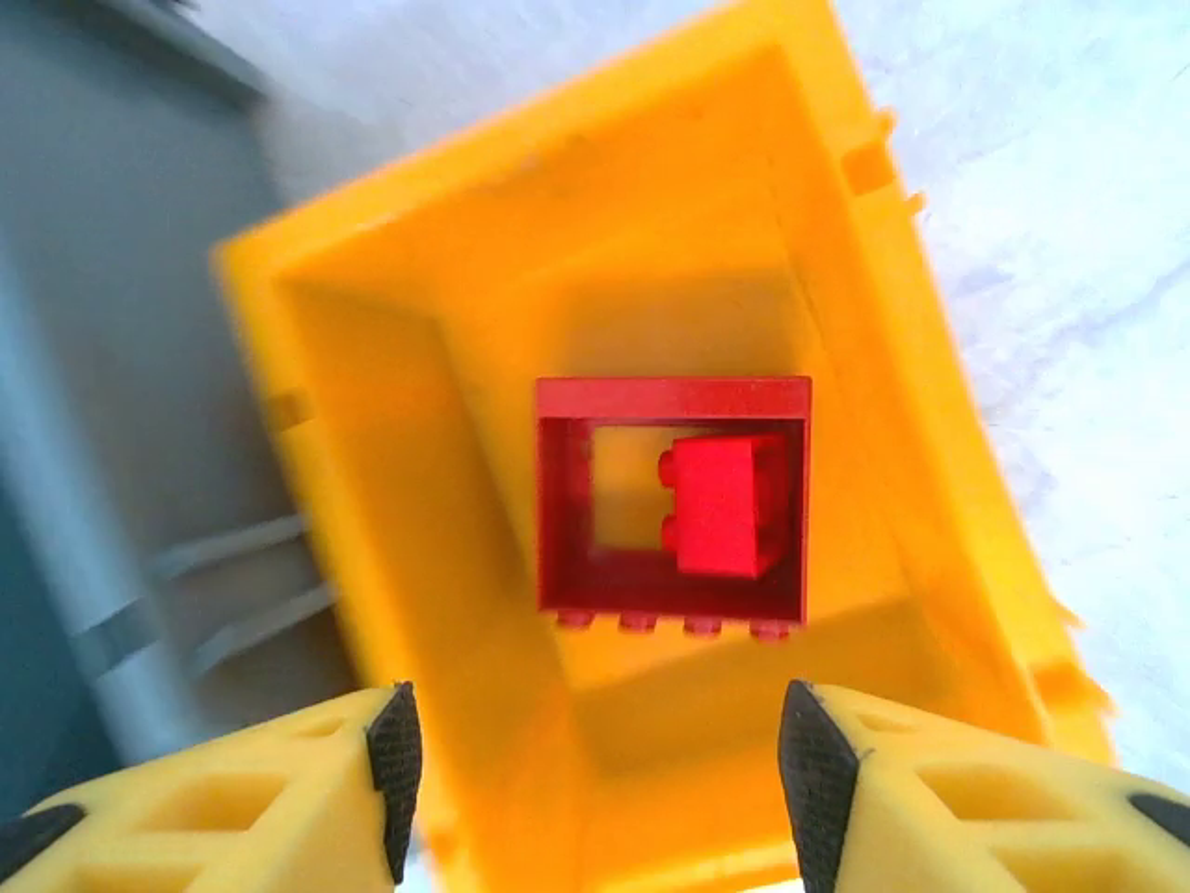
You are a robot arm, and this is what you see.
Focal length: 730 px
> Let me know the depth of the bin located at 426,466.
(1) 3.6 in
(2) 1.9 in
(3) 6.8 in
(3)
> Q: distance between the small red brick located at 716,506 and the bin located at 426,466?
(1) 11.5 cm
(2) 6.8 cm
(2)
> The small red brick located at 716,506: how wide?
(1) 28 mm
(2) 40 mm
(1)
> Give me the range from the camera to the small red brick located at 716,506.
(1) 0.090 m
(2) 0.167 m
(2)
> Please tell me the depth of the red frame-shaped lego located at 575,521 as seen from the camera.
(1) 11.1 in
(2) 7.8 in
(2)
